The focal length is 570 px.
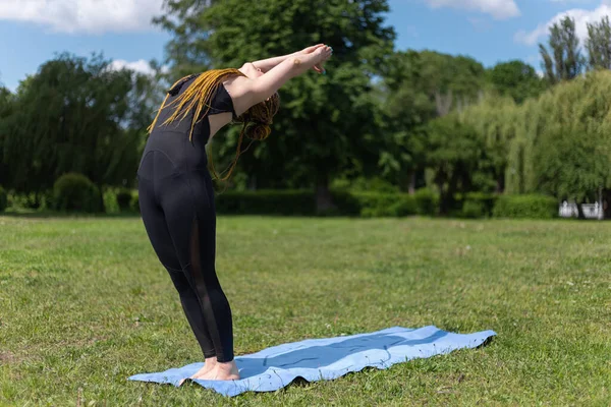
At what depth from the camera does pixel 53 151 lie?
77.2 feet

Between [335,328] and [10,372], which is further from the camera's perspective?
[335,328]

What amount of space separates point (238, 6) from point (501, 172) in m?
16.2

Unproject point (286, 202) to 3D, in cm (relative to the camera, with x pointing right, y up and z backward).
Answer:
(-100, 3, -3005)

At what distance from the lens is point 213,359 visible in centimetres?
393

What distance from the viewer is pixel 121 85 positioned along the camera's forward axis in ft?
88.7

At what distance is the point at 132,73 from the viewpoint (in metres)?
28.2

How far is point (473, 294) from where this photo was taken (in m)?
7.29

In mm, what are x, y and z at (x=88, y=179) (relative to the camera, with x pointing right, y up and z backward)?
(-9043, 995, -23578)

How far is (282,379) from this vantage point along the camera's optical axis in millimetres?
3875

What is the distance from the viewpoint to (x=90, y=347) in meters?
4.74

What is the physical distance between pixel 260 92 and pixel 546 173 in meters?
12.4

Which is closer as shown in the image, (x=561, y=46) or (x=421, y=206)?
(x=561, y=46)

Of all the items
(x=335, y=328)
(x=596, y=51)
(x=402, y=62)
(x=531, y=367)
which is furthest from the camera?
(x=402, y=62)

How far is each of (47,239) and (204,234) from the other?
544 centimetres

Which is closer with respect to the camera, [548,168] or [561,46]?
[561,46]

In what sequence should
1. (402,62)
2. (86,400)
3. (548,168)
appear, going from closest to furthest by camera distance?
(86,400) < (548,168) < (402,62)

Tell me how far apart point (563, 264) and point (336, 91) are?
16.5 meters

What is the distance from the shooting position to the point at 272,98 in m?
4.27

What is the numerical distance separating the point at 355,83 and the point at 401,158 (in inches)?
185

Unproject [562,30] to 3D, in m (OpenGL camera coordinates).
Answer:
(3.97, 2.68, -8.74)

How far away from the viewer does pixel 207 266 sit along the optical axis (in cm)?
376

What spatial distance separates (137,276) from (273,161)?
18.9m
